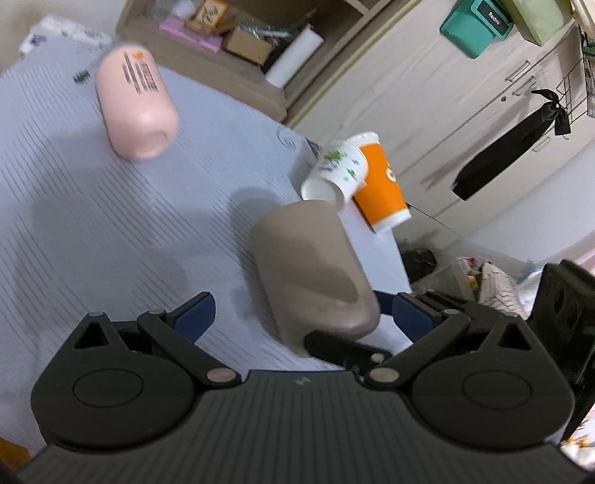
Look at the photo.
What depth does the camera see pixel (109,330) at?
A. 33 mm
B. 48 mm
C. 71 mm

C. 71 mm

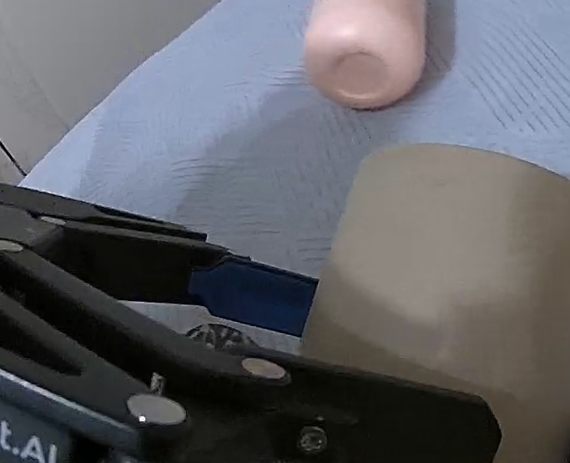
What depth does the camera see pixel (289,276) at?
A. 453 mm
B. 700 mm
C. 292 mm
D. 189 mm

D. 189 mm

